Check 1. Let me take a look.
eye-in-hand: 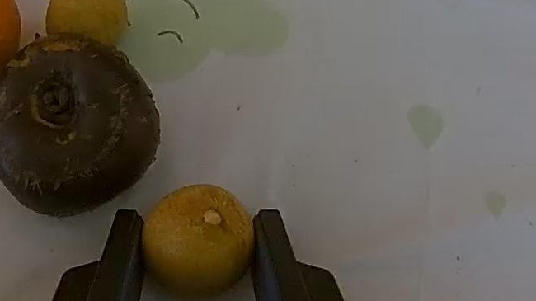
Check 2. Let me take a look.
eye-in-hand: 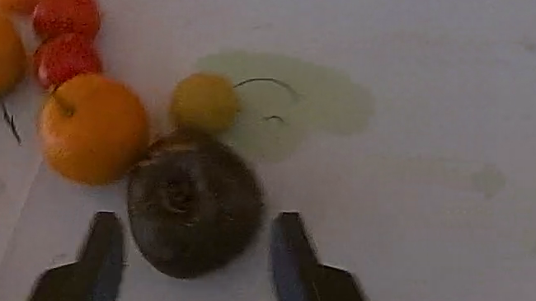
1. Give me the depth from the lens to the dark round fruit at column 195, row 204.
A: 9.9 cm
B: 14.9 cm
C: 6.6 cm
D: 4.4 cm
B
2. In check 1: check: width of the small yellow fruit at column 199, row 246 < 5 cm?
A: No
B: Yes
B
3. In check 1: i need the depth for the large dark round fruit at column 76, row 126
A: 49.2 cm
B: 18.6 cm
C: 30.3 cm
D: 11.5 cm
D
